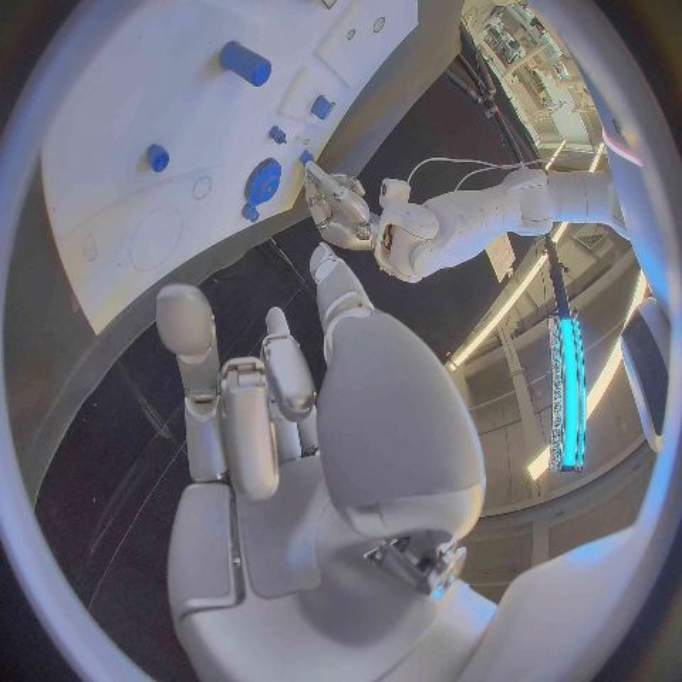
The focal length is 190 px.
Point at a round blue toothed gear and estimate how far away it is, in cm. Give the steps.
Pixel: (263, 181)
Endpoints: (252, 205), (275, 159)
Apparent size = √((275 − 252)² + (205 − 159)²) = 51 px
Actual size ≈ 6.0 cm
Distance from the camera = focal length × actual size ÷ apparent size = 190 × 6.0 ÷ 51 = 22.4 cm
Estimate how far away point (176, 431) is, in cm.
49.8
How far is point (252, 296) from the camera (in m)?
0.766
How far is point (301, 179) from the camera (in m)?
0.331
